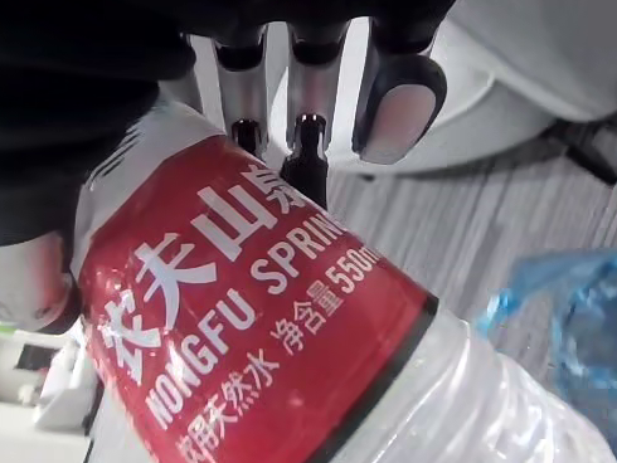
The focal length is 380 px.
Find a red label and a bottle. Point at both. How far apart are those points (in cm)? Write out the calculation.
Red label: at (244, 316), depth ≈ 6.9 cm
Bottle: at (270, 356), depth ≈ 6.6 cm
Difference across the image ≈ 0.8 cm
Depth difference = 6.9 − 6.6 = 0.3 cm
Total distance = √(difference across the image² + depth difference²) = √(0.8² + 0.3²) = 0.9 cm
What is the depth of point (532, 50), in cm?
47.1
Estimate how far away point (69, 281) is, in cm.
8.3
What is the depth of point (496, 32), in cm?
45.4
